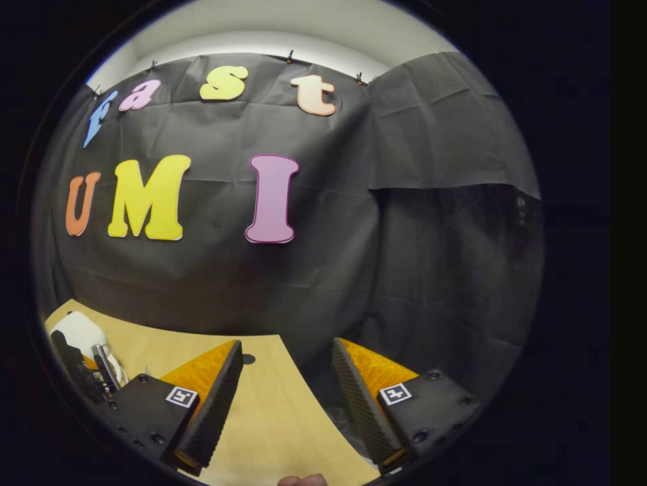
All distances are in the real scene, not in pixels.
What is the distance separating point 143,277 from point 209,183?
414 millimetres

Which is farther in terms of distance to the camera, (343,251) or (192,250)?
(343,251)

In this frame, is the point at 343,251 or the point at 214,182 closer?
the point at 214,182

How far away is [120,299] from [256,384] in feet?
1.906

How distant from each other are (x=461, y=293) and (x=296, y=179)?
2.277ft

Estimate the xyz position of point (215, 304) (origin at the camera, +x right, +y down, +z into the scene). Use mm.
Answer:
(-359, 232, 652)

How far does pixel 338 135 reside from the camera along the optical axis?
783 millimetres

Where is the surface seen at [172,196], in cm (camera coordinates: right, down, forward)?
(-46.5, -18.4, 56.5)

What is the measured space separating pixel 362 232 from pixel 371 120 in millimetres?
588

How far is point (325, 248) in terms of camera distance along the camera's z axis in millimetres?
800

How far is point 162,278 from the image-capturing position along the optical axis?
1.858 feet

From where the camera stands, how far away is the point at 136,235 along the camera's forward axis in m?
0.527

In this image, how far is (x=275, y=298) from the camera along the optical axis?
0.738 meters

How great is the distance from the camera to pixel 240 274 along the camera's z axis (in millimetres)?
681

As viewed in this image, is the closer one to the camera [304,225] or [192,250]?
[192,250]

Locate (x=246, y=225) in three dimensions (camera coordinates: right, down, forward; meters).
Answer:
(-0.242, -0.066, 0.672)

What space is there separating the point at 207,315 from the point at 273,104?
35.77 inches

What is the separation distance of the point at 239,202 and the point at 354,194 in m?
0.433

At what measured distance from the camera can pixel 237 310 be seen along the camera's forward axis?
2.249 ft

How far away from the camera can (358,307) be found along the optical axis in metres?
0.901

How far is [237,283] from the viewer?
67.9 cm
